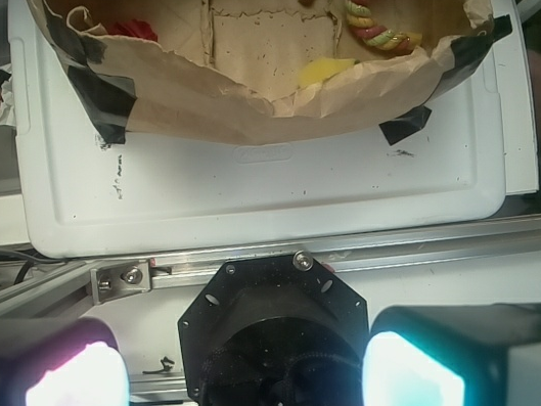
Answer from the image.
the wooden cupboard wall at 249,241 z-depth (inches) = Wooden cupboard wall not found
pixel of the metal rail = 195,271
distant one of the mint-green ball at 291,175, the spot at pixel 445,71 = Not visible
